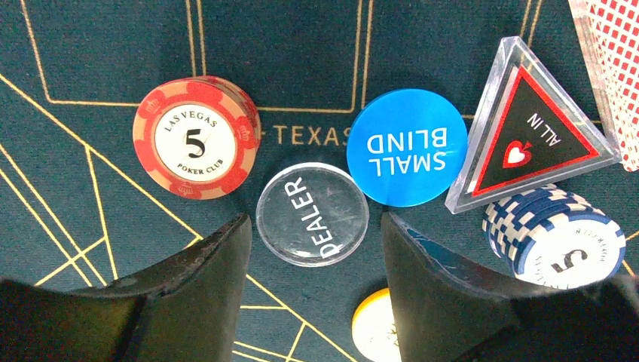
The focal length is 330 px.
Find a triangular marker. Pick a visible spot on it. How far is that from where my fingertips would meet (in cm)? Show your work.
Where the fingertips would meet: pixel (316, 220), depth ~ 14.9 cm
Triangular marker: pixel (538, 143), depth ~ 12.9 cm
Forward = object depth - fingertip depth = 12.9 - 14.9 = -2.0 cm
Right of the fingertips ~ 9.0 cm
Down from the fingertips ~ -3.3 cm
Distance = sqrt(forward**2 + right**2 + down**2) = sqrt((-2.0)**2 + 9.0**2 + (-3.3)**2) = 9.8 cm
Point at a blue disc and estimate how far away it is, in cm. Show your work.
Pixel: (407, 147)
Edges: (347, 147), (466, 147)
Apparent size = 466 - 347 = 119 px
Physical size ~ 4.9 cm
Distance = focal length * physical size / apparent size = 330 * 4.9 / 119 = 13.6 cm
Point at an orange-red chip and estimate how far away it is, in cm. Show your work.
Pixel: (196, 139)
Edges: (136, 112), (252, 166)
Apparent size = sqrt((252 - 136)**2 + (166 - 112)**2) = 128 px
Physical size ~ 4.0 cm
Distance = focal length * physical size / apparent size = 330 * 4.0 / 128 = 10.3 cm
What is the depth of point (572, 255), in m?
0.121
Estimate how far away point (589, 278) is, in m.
0.125
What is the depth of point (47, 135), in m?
0.134
